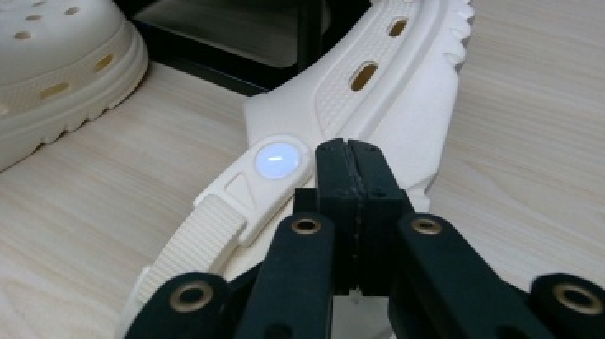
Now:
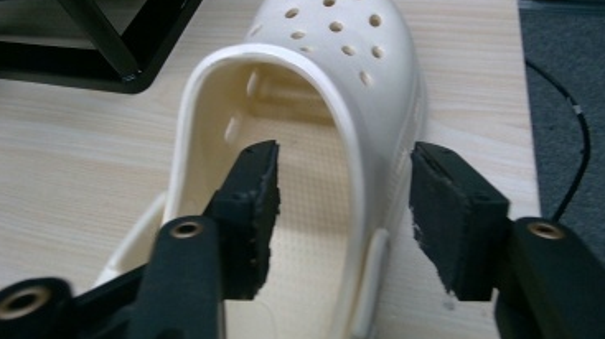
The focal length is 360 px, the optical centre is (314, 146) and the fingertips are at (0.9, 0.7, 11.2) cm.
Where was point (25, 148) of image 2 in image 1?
[193, 139]
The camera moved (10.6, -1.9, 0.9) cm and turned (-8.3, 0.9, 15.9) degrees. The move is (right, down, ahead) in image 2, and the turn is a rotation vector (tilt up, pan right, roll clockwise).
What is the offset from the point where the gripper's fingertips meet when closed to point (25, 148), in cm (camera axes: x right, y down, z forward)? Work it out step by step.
In image 1: (193, 139)
Lens distortion: small
With the camera's turn undone = (193, 139) rotated by (8.3, -0.9, -15.9) degrees = (181, 122)
Shift in x = 181 - 25 = 156 px
Pixels from centre = 181 - 314 = -133 px
Depth = (focal length × move right - pixels from centre × move ahead) / shift = (360 × 10.6 - (-133) × 0.9) / 156 = (3816 - (-119.7)) / 156 = 3935.7 / 156 = 25.2 cm
Right of the camera ≈ -20.4 cm
Down from the camera ≈ 0.2 cm
Offset = (right, down, depth) - fingertips = (-20.4, 0.2, 25.2) - (0.9, 0.7, 11.2) = (-21.3, -0.5, 14.0) cm
If I closed now, would that point be between the fingertips? no
